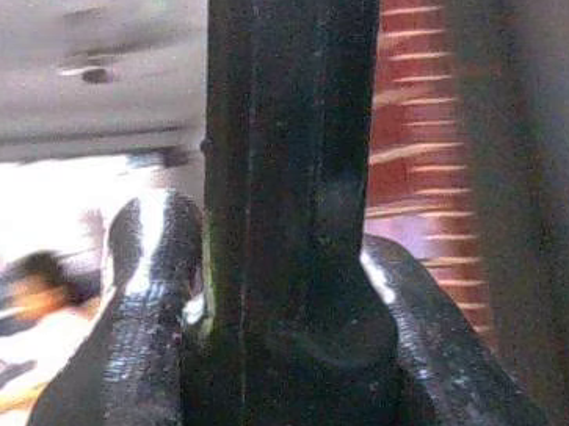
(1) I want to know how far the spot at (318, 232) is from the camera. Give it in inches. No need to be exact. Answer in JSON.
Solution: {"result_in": 2}
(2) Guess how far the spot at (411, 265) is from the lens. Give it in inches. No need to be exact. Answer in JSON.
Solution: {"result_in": 3}
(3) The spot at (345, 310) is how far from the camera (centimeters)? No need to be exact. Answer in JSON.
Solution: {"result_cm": 6}
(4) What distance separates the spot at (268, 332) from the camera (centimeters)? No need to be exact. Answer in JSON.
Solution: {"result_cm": 6}
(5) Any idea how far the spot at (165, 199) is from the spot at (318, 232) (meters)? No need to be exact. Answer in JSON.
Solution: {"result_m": 0.05}
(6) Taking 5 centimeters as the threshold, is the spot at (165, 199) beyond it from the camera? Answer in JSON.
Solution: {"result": true}
